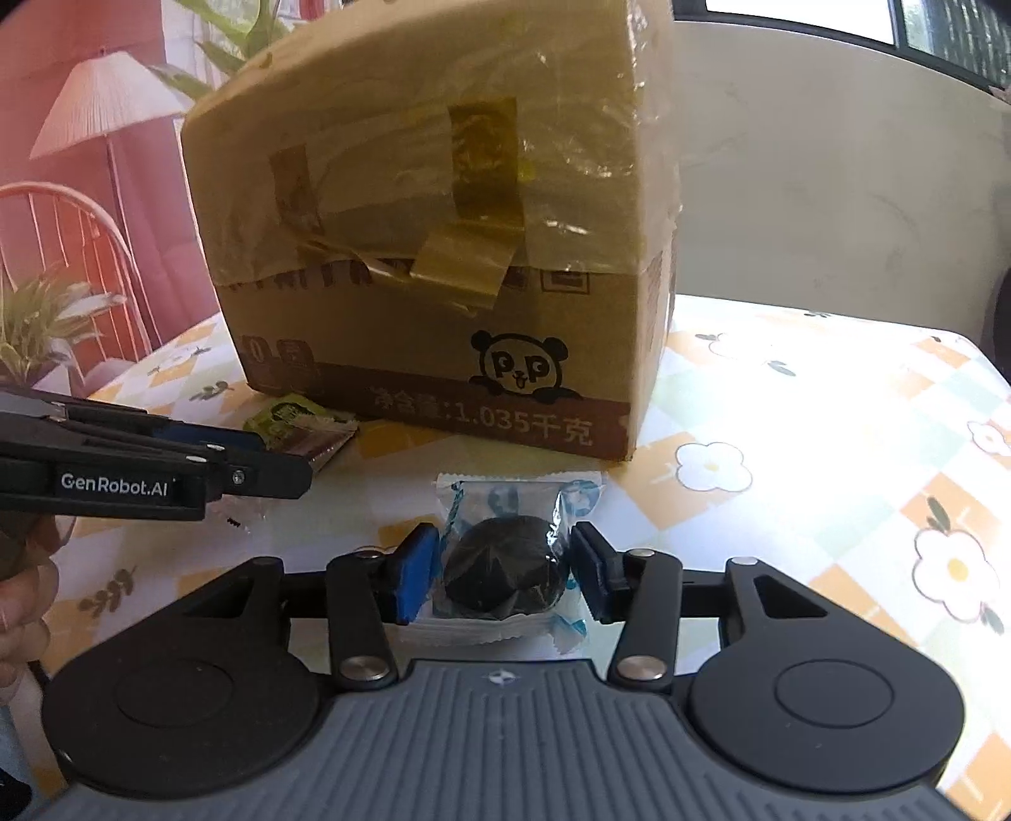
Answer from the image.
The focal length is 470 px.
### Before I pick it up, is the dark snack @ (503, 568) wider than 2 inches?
No.

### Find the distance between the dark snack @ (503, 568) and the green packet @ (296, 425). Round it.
7 inches.

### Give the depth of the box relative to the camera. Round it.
7 inches.

